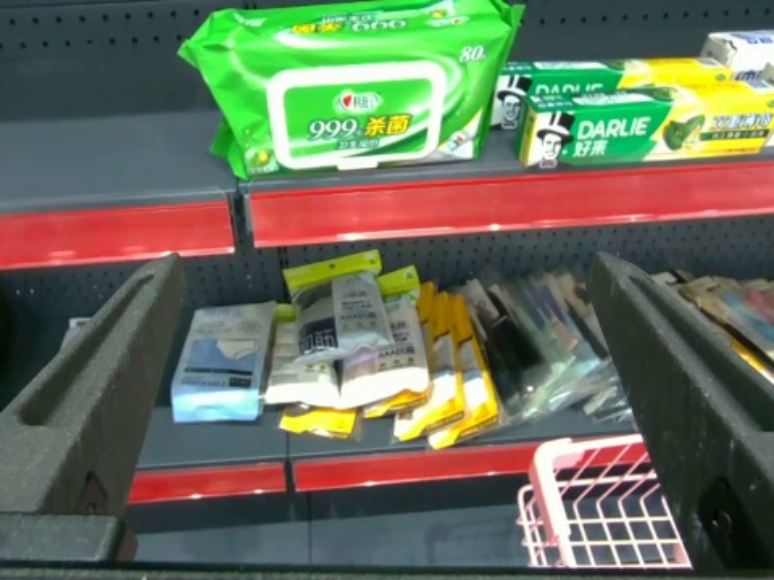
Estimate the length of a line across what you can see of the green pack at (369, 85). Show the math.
Actual size ~ 18.2 cm
Endpoints: (212, 95), (496, 78)
Size in pixels = sqrt((496 - 212)**2 + (95 - 78)**2) = 285 px
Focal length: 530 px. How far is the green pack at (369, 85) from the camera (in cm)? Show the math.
Depth = focal length * actual size / size in pixels = 530 * 18.2 / 285 = 33.8 cm
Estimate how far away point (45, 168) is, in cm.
41.1
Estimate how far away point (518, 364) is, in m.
0.69
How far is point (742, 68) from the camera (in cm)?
41.7
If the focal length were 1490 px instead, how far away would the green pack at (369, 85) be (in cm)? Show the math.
Depth = focal length * actual size / size in pixels = 1490 * 18.2 / 285 = 95.2 cm
